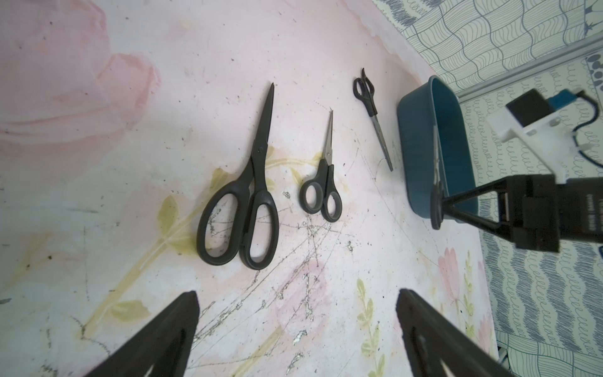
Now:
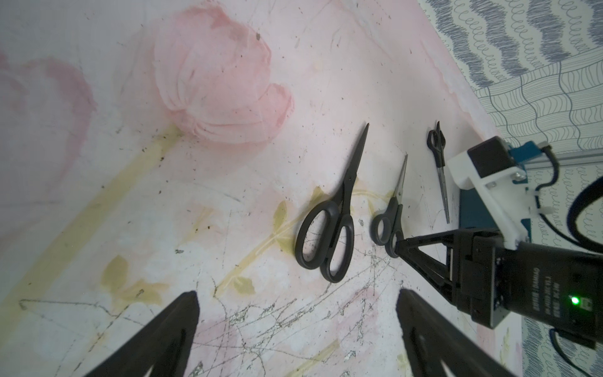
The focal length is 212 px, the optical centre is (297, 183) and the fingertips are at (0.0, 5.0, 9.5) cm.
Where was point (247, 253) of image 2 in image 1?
[125, 271]
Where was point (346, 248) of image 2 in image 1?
[272, 228]
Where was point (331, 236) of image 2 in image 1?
[244, 220]
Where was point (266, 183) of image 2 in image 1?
[137, 180]
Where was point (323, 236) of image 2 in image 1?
[235, 222]
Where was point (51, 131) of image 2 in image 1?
out of view
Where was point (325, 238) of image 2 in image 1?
[237, 224]
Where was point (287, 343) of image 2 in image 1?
[213, 353]
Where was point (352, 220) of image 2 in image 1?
[271, 195]
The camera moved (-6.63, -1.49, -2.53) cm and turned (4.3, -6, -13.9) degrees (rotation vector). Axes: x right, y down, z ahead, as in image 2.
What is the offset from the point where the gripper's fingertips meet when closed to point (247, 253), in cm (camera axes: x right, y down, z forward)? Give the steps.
Match in image 1: (125, 271)
Lens distortion: small
Without the rotation = (125, 271) rotated by (-4.3, 6, 13.9) degrees = (139, 243)
Disparity in x = 139 - 247 = -108 px
Pixels from centre = 139 - 297 = -158 px
Depth = (focal length · move right - pixels from centre · move ahead) / disparity = (212 · (-6.63) - (-158) · (-2.53)) / (-108) = (-1405.56 - 399.74) / (-108) = -1805.3 / (-108) = 16.7 cm
Right of the camera ≈ -4.0 cm
Down from the camera ≈ 5.2 cm
From the fingertips = (right, down, depth) - fingertips = (-4.0, 5.2, 16.7) - (0.0, 5.0, 9.5) = (-4.0, 0.2, 7.2) cm
Between the fingers? no
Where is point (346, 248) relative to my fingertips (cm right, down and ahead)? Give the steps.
Match in image 1: (272, 228)
Lens distortion: small
Without the rotation = (272, 228) rotated by (-4.3, 6, 13.9) degrees = (282, 240)
Disparity in x = 282 - 346 = -64 px
Pixels from centre = 282 - 297 = -15 px
Depth = (focal length · move right - pixels from centre · move ahead) / disparity = (212 · (-6.63) - (-15) · (-2.53)) / (-64) = (-1405.56 - 37.95) / (-64) = -1443.51 / (-64) = 22.6 cm
Right of the camera ≈ 5.3 cm
Down from the camera ≈ 6.6 cm
From the fingertips = (right, down, depth) - fingertips = (5.3, 6.6, 22.6) - (0.0, 5.0, 9.5) = (5.3, 1.6, 13.1) cm
Between the fingers? no
